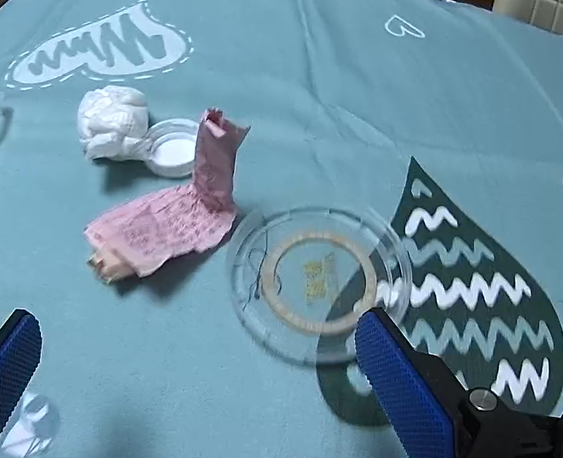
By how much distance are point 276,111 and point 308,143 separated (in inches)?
1.41

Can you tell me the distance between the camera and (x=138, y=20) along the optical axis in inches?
13.27

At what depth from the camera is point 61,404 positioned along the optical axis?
5.76 inches

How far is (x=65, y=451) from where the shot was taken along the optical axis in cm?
13.5

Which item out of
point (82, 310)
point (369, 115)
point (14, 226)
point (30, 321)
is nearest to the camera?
point (30, 321)

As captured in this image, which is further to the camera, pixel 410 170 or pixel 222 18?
pixel 222 18

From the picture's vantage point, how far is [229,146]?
16.6cm

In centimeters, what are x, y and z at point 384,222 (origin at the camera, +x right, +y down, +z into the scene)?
(5.7, -0.3, 22.1)

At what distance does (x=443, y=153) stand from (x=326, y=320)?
14.7 centimetres

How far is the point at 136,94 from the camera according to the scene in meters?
0.22

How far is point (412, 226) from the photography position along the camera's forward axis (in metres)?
0.22

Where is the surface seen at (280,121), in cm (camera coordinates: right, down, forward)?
(0.1, -7.0, 26.1)

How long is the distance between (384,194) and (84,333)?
177 millimetres

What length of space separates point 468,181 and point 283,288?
14.6 centimetres

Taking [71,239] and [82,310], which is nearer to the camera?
[82,310]

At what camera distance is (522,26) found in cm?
42.9

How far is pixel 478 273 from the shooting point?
20.8 cm

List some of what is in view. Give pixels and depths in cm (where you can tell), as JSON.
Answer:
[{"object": "small white round cap", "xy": [173, 148], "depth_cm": 22.1}, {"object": "gold ring", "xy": [320, 282]}]
